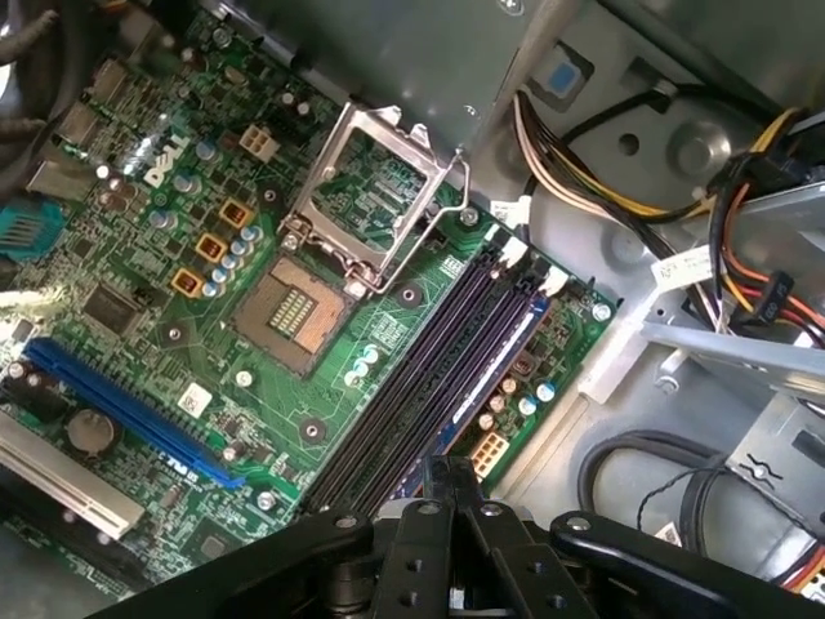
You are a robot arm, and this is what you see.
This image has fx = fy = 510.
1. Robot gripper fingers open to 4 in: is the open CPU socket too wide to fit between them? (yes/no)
no
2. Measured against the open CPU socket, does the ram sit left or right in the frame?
right
